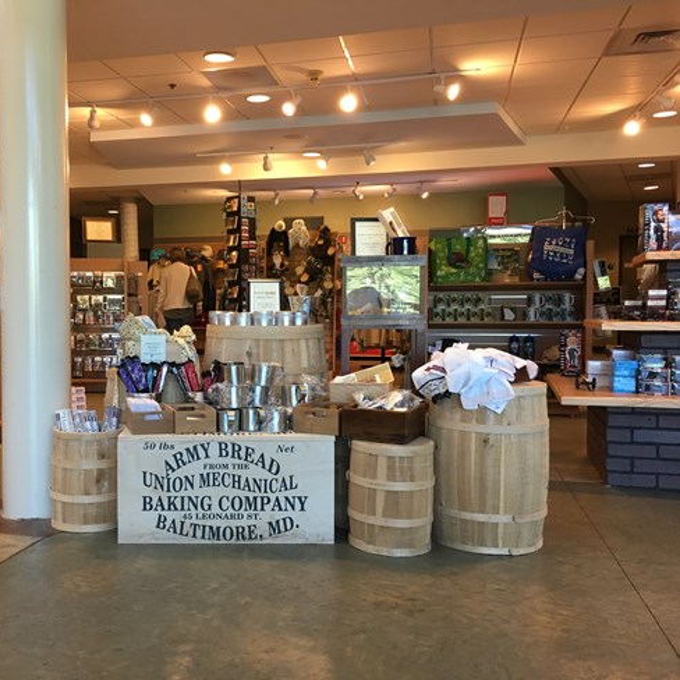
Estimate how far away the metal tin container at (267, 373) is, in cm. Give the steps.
Edge pixels: (252, 373), (282, 373)
Physical size ≈ 15.6 cm
Apparent size = 282 - 252 = 30 px
Focal length ≈ 780 px
Distance = focal length × physical size / apparent size = 780 × 15.6 / 30 = 405.6 cm
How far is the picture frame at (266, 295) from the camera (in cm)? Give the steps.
Edge pixels: (264, 278), (264, 312)
Physical size ≈ 20.1 cm
Apparent size = 312 - 278 = 34 px
Distance = focal length × physical size / apparent size = 780 × 20.1 / 34 = 461.1 cm
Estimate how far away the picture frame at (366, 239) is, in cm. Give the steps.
Edge pixels: (368, 217), (368, 256)
Physical size ≈ 25.1 cm
Apparent size = 256 - 217 = 39 px
Distance = focal length × physical size / apparent size = 780 × 25.1 / 39 = 502.0 cm
